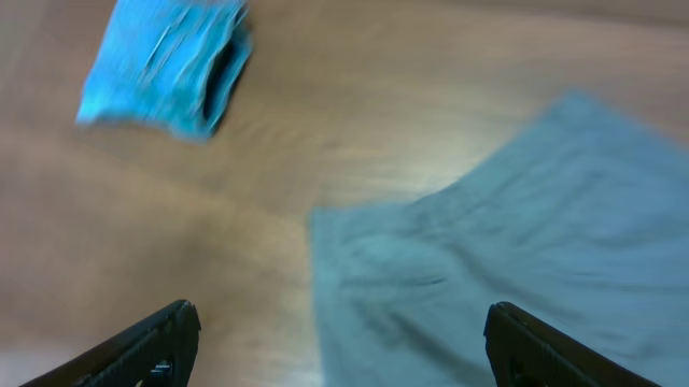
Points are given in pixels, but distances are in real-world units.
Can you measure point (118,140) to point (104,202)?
11 centimetres

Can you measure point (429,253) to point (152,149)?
45 centimetres

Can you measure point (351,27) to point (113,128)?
43 centimetres

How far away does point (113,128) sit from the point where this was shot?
58 centimetres

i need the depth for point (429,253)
43 centimetres

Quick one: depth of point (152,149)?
56 centimetres

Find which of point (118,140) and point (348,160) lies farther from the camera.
point (118,140)

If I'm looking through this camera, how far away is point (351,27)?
52 centimetres

